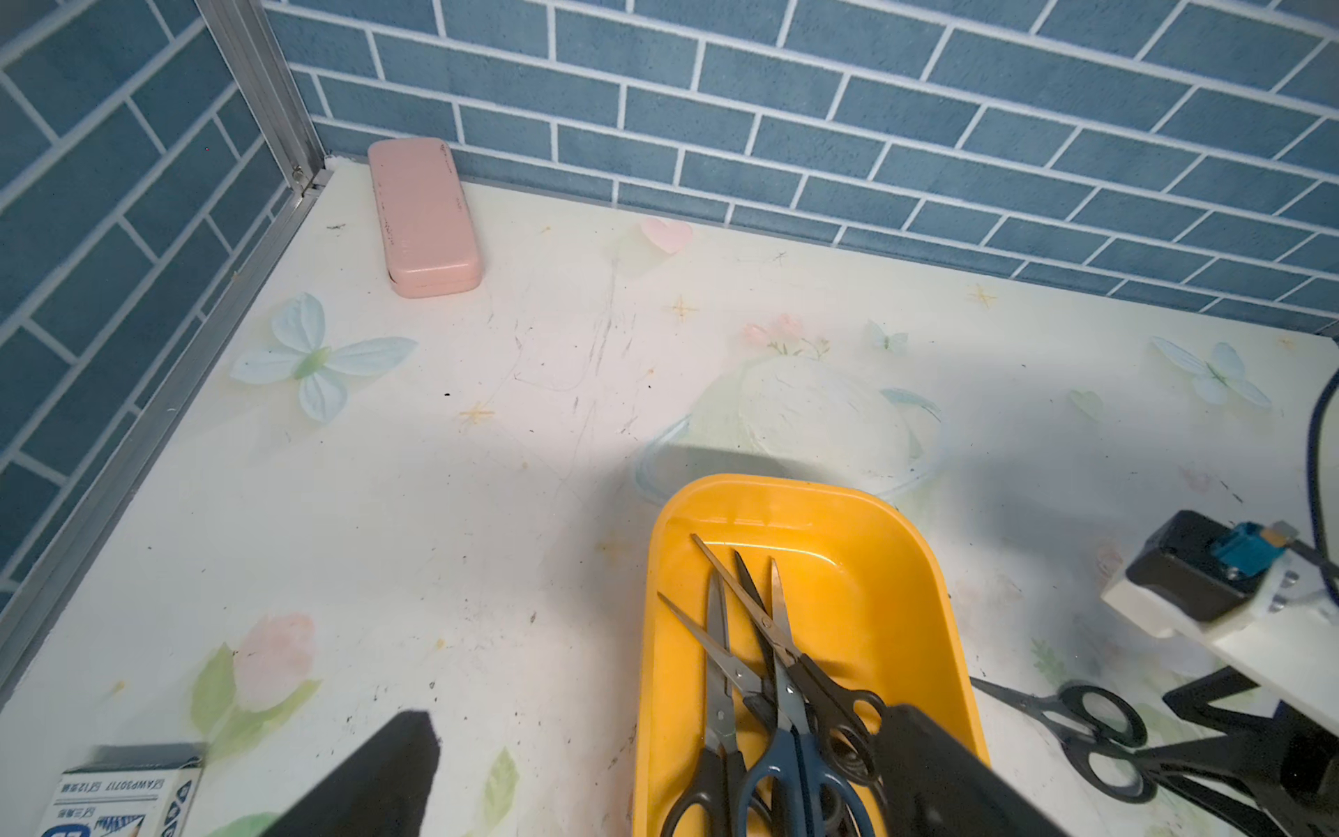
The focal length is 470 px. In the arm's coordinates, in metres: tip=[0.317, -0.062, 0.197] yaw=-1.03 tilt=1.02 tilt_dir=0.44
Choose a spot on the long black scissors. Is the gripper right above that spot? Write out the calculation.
Long black scissors: pixel (1090, 736)
Going straight down, the gripper lands at: (596, 731)
Offset right in the picture ≈ 0.309 m
Offset up in the picture ≈ -0.002 m
Picture right, in the arm's axes = (cos(yaw), sin(yaw)) = (cos(-1.03), sin(-1.03)) = (0.515, -0.857)
Picture up, in the arm's axes = (-sin(yaw), cos(yaw)) = (0.857, 0.515)
Move = offset right · picture right + offset up · picture up = 0.309 · (0.515, -0.857) + (-0.002) · (0.857, 0.515) = (0.157, -0.266) m
Goal = tip + move = (0.317, -0.062) + (0.157, -0.266) = (0.474, -0.328) m
Distance to move = √(0.157² + (-0.266)²) = 0.309 m
Lined up (within 0.02 m)? 0.309 ≥ 0.02, so no
